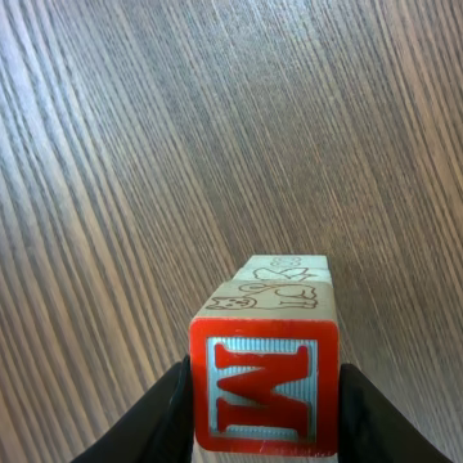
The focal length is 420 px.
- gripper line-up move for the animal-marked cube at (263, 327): 0.0 cm left, 1.8 cm up
